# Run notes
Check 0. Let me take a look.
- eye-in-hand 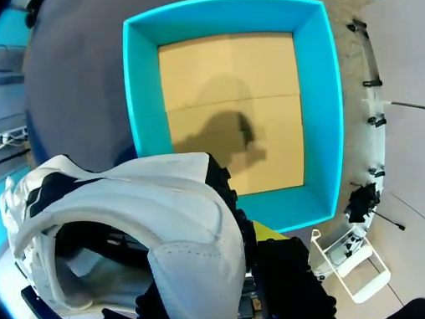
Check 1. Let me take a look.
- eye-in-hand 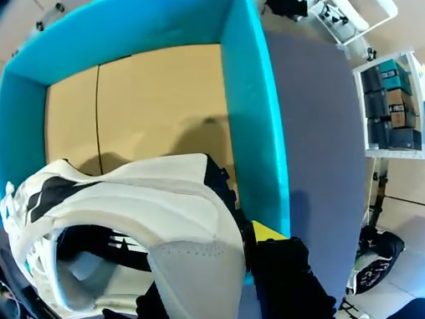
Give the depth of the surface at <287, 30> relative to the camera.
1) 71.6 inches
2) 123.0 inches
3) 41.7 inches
3)
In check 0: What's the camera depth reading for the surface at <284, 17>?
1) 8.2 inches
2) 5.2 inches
1)
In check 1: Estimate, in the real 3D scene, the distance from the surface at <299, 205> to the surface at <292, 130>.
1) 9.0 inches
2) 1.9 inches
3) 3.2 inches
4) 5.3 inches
4)
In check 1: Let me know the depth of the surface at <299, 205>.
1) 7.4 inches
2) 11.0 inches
2)
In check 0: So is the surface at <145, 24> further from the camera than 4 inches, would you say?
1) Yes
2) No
1)
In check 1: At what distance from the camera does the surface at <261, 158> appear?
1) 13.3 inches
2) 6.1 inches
2)
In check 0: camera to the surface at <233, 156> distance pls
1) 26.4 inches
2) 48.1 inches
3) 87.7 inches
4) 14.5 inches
4)
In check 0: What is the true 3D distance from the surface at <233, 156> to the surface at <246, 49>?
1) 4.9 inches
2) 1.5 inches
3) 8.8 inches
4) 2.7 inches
3)
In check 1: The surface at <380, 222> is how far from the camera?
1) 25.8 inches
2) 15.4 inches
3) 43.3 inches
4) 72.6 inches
3)
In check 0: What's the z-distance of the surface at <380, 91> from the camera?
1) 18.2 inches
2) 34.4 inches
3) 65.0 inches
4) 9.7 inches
2)
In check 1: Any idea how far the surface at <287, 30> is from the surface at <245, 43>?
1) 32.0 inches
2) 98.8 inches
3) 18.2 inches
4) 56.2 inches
4)
